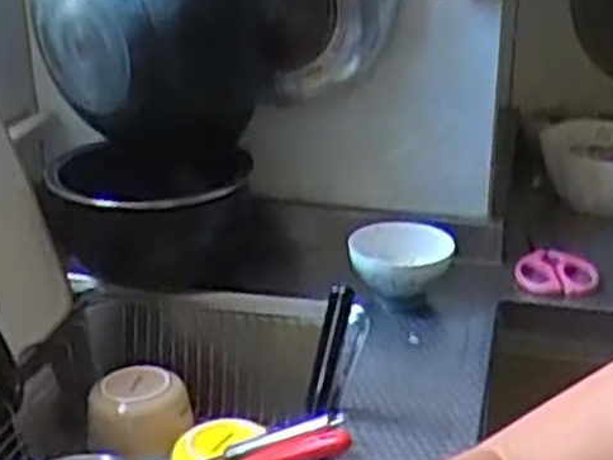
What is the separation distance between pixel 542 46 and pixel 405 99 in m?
0.31

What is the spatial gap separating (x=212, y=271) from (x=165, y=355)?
0.10 metres

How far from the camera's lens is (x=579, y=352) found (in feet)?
3.67

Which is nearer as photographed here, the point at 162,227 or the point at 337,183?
the point at 162,227

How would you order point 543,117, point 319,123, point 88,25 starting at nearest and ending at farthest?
1. point 88,25
2. point 319,123
3. point 543,117

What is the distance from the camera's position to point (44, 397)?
1003 millimetres

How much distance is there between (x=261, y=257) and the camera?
1.14 meters

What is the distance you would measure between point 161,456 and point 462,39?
594 millimetres

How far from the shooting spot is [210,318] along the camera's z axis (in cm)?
106.5

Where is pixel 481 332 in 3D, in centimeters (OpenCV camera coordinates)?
(17.8, 10.4, 100.6)

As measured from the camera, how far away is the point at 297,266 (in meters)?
1.19

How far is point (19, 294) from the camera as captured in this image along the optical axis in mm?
1079

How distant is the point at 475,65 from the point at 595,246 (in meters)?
0.27

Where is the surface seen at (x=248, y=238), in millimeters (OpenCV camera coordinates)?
(-65, 10, 1121)

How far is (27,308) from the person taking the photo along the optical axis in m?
1.10

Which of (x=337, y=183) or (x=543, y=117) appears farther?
(x=543, y=117)

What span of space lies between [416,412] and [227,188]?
0.32 meters

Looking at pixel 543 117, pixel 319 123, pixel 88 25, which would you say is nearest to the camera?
pixel 88 25

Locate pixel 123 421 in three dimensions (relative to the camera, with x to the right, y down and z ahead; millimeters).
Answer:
(-183, 191, 1001)

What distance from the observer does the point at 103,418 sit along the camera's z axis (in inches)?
39.07

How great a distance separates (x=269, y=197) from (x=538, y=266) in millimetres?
312

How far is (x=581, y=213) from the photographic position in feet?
4.09
